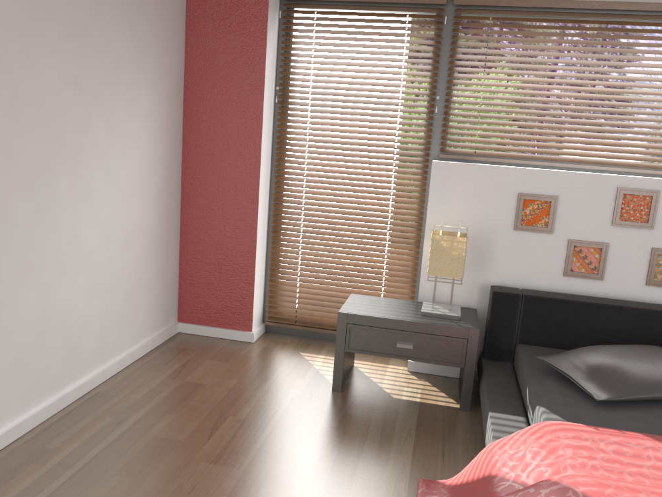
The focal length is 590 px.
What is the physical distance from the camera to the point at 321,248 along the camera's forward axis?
370 cm

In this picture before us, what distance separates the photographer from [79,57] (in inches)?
99.8

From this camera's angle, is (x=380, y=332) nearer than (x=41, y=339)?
No

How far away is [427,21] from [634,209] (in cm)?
153

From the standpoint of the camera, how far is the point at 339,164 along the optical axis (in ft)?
11.8

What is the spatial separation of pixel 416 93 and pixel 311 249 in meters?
1.13

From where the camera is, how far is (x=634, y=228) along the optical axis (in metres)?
3.05

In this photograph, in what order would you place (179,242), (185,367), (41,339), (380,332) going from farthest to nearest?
(179,242) > (185,367) > (380,332) > (41,339)

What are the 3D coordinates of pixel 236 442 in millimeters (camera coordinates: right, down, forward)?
(-396, 811, 2471)

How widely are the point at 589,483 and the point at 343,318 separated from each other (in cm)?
149

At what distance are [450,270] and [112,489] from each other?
1.79 metres

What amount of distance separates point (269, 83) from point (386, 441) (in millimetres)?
2123

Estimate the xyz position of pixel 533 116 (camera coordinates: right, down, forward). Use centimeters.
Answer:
(115, -75, 338)

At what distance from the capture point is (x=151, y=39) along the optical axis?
310 cm

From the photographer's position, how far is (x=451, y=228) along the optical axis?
3.03m

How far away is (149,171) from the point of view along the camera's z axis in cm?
323

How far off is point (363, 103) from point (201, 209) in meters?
1.17

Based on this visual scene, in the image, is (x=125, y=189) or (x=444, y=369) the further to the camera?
(x=444, y=369)

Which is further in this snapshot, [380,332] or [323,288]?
[323,288]

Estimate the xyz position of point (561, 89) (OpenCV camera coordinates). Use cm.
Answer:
(127, -87, 326)

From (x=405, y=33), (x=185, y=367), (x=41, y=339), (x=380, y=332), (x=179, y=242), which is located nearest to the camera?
(x=41, y=339)

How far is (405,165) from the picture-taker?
11.5 feet

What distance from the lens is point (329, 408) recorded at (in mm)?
2848
